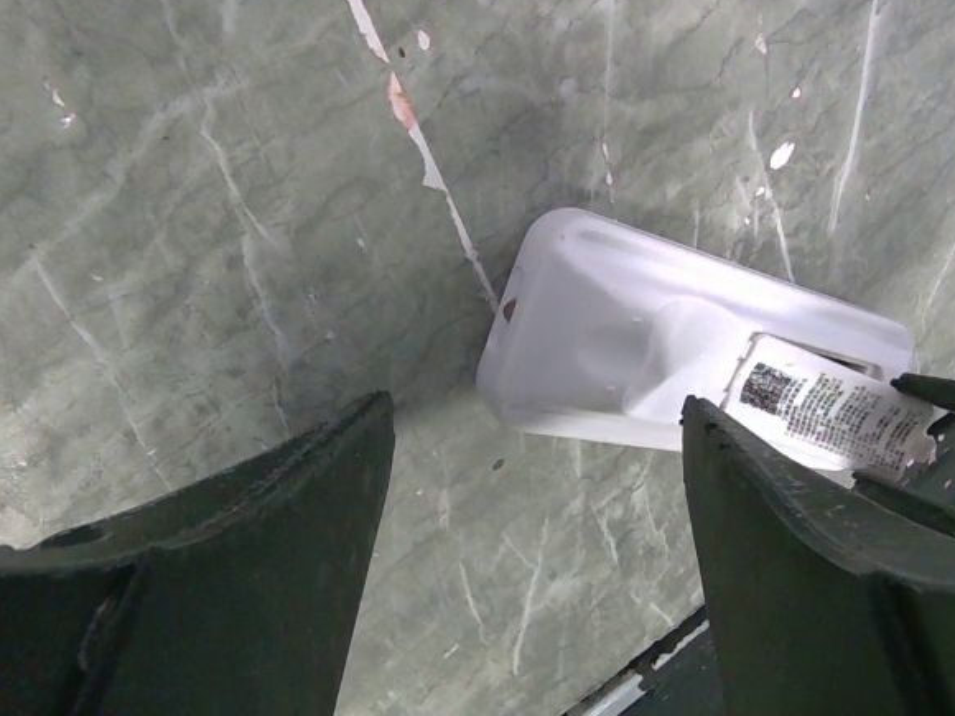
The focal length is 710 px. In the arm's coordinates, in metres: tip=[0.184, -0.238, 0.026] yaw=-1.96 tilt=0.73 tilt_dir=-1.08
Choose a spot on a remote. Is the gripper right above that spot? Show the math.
Remote: at (616, 338)
Spot straight below the gripper: (533, 408)
Gap right in the image ≈ 0.017 m
Gap up in the image ≈ 0.014 m
Image right, in the arm's axes = (cos(yaw), sin(yaw)) = (cos(-1.96), sin(-1.96)) = (-0.379, -0.925)
Image up, in the arm's axes = (-sin(yaw), cos(yaw)) = (0.925, -0.379)
Move = gap right · image right + gap up · image up = 0.017 · (-0.379, -0.925) + 0.014 · (0.925, -0.379) = (0.007, -0.021) m
Goal = tip + move = (0.184, -0.238) + (0.007, -0.021) = (0.191, -0.259) m
Distance to move = √(0.007² + (-0.021)²) = 0.022 m
Lined up (within 0.02 m)? 0.022 ≥ 0.02, so no
